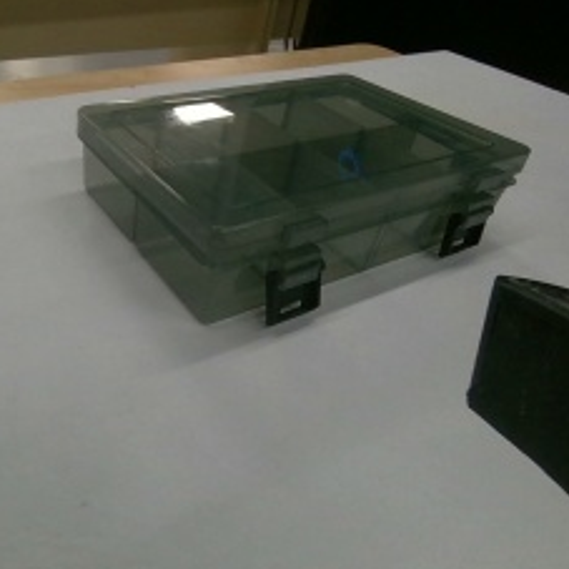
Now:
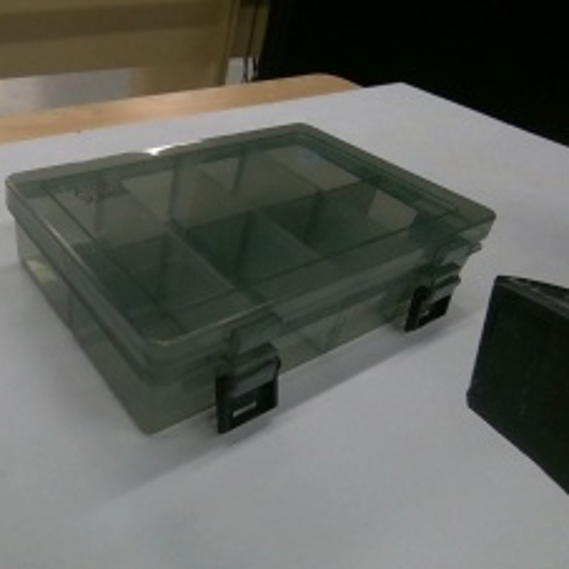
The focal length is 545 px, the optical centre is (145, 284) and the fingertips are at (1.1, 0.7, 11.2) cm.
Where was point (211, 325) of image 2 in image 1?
[265, 218]
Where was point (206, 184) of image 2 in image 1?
[258, 121]
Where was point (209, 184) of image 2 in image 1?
[260, 121]
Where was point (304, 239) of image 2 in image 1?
[347, 166]
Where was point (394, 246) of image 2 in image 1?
[431, 171]
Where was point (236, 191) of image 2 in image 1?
[285, 128]
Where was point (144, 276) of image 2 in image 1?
[205, 186]
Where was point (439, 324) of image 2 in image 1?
[472, 253]
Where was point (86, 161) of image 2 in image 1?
[151, 98]
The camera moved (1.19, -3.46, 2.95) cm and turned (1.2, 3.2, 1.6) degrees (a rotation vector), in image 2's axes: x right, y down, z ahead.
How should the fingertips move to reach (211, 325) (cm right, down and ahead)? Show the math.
In image 1: (265, 218)
Lens distortion: small
Without the rotation = (265, 218) rotated by (-1.2, -3.2, -1.6) degrees = (232, 227)
Disparity in y = 227 - 325 = -98 px
Pixels from centre = 227 - 284 = -57 px
Depth = (focal length · move down - pixels from centre · move ahead) / disparity = (545 · (-3.46) - (-57) · 2.95) / (-98) = (-1885.7 - (-168.15)) / (-98) = -1717.55 / (-98) = 17.5 cm
Right of the camera = (x - centre x) · depth / focal length = (211 - 145) · 17.5 / 545 = 2.1 cm
Down from the camera = (y - centre y) · depth / focal length = (325 - 284) · 17.5 / 545 = 1.3 cm
Offset = (right, down, depth) - fingertips = (2.1, 1.3, 17.5) - (1.1, 0.7, 11.2) = (1.0, 0.6, 6.3) cm
Would closing now pinch that exact spot? no
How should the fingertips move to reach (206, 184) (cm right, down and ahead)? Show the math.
In image 1: (258, 121)
Lens distortion: small
Without the rotation = (258, 121) rotated by (-1.2, -3.2, -1.6) degrees = (222, 132)
Disparity in y = 132 - 184 = -52 px
Pixels from centre = 132 - 284 = -152 px
Depth = (focal length · move down - pixels from centre · move ahead) / disparity = (545 · (-3.46) - (-152) · 2.95) / (-52) = (-1885.7 - (-448.4)) / (-52) = -1437.3 / (-52) = 27.6 cm
Right of the camera = (x - centre x) · depth / focal length = (206 - 145) · 27.6 / 545 = 3.1 cm
Down from the camera = (y - centre y) · depth / focal length = (184 - 284) · 27.6 / 545 = -5.1 cm
Offset = (right, down, depth) - fingertips = (3.1, -5.1, 27.6) - (1.1, 0.7, 11.2) = (2.0, -5.8, 16.4) cm
Would closing now pinch that exact spot? no
